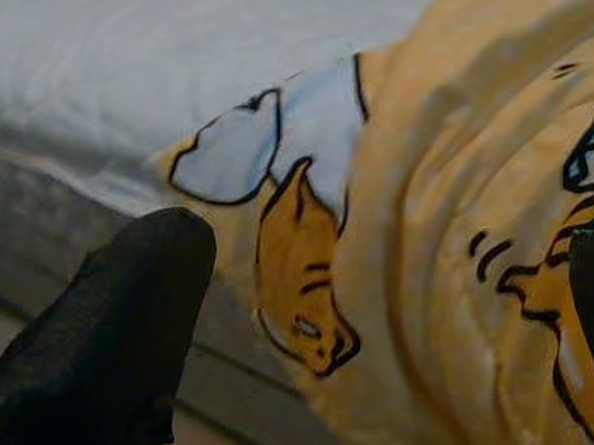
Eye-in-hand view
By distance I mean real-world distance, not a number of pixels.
distance from the spot at pixel (494,147) to the spot at pixel (375,148) is roughly 7.5 cm
The direct distance between the spot at pixel (386,264) and the spot at pixel (567,379) works out to 12.5 cm.
Along the camera's viewing axis, the spot at pixel (567,379) is 28.2 cm out.
Looking through the camera, the spot at pixel (424,57) is about 38.0 cm away.
